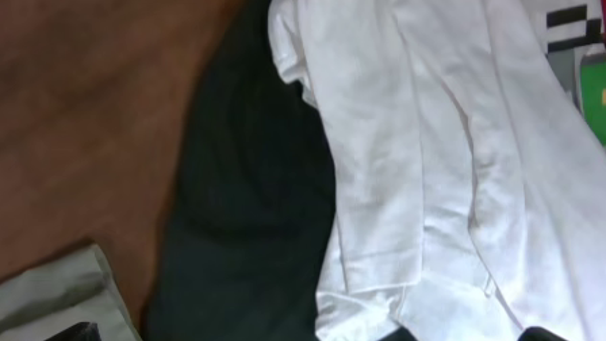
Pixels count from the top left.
[request] How far from the camera would you say the point at column 148, row 149 is in cm? A rough figure will do.
[reply] 29 cm
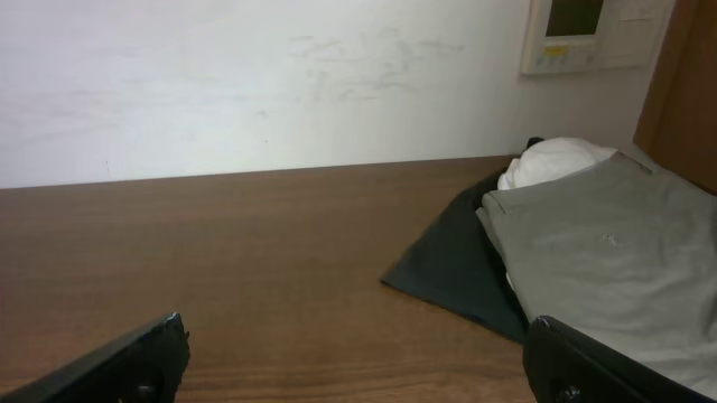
[request] How far from the camera would you say the point at column 682, row 301 is in cm? A rough figure will do.
[reply] 31 cm
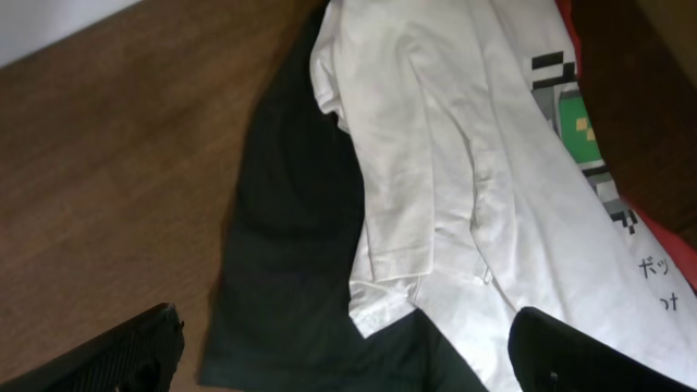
[request] How far from the camera would you say the point at column 117, row 282 is in cm? A rough figure will do.
[reply] 27 cm
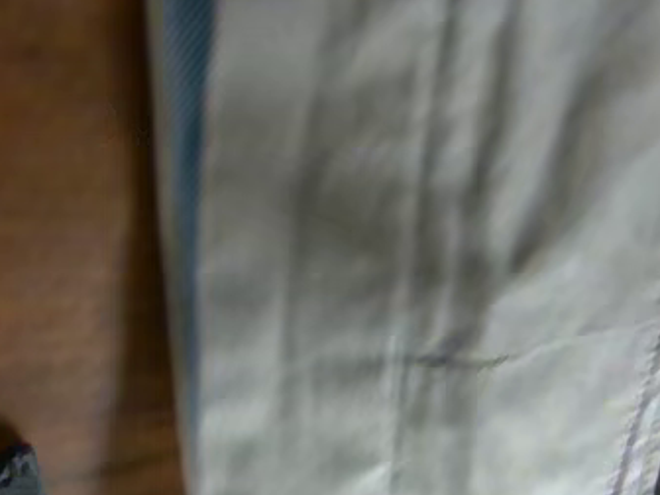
[request] How far from the camera would you say the point at column 260, row 452 is in cm? A rough figure will do.
[reply] 12 cm
